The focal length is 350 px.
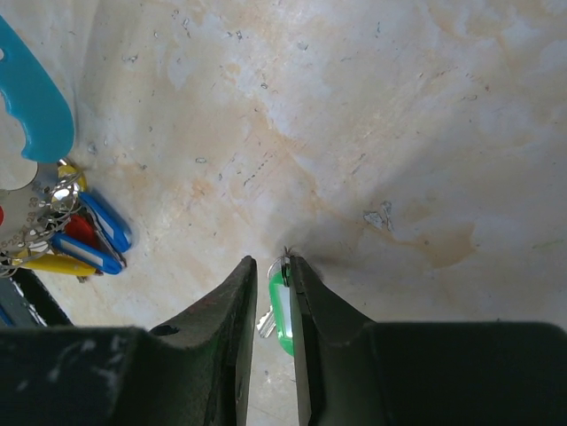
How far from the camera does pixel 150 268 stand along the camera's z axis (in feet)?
0.697

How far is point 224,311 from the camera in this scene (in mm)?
87

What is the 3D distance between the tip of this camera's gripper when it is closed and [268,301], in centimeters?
3.2

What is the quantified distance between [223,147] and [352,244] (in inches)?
2.80

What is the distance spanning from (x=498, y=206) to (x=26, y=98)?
8.56 inches

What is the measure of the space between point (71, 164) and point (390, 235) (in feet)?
0.664

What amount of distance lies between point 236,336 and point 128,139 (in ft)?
0.470

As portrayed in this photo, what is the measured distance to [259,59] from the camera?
0.135 m

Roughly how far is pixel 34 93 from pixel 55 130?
22 mm

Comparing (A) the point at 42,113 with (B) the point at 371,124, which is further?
(A) the point at 42,113

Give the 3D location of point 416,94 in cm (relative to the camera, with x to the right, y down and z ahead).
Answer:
(4.3, -3.9, 11.2)

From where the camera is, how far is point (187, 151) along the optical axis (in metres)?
0.168

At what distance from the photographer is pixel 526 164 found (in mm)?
103

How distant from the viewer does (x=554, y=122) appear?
0.318 feet

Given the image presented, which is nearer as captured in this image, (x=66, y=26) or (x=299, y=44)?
(x=299, y=44)

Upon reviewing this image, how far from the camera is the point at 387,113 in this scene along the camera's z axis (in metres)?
0.118

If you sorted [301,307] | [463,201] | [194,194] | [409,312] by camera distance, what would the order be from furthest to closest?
1. [194,194]
2. [409,312]
3. [463,201]
4. [301,307]

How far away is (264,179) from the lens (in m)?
0.151

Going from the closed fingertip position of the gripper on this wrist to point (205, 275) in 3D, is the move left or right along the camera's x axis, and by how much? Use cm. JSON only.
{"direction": "left", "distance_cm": 3.9}

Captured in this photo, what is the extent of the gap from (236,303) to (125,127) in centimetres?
13.7

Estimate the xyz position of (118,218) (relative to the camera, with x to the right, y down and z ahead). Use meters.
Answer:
(-0.102, 0.002, 0.213)

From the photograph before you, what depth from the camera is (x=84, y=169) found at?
215 mm

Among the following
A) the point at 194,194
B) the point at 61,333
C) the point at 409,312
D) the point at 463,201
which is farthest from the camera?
the point at 194,194

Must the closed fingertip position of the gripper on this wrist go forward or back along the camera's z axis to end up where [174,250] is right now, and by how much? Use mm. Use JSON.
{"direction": "forward", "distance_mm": 46}

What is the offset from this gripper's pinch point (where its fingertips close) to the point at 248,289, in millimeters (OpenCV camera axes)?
(-8, 4, -36)

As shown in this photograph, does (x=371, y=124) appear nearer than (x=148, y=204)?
Yes

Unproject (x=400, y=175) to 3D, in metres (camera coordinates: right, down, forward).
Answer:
(0.041, -0.014, 0.122)
